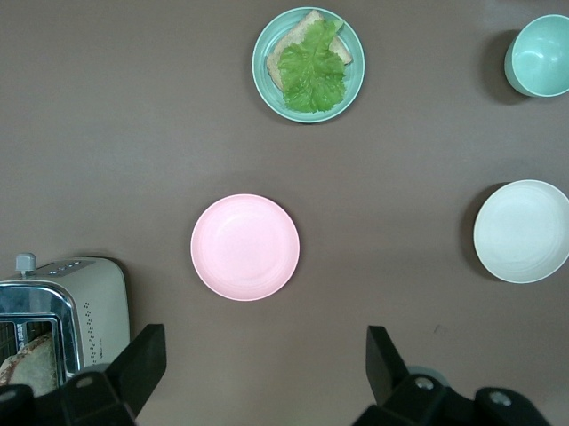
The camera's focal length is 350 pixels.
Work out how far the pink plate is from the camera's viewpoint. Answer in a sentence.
It's 65.5cm away.
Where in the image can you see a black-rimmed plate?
I don't see any black-rimmed plate in this image.
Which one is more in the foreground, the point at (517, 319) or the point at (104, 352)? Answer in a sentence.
The point at (104, 352) is closer.
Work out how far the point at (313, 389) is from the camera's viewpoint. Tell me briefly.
69.2cm or so.
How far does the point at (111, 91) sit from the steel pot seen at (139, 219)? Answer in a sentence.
I can't find the steel pot in this picture.
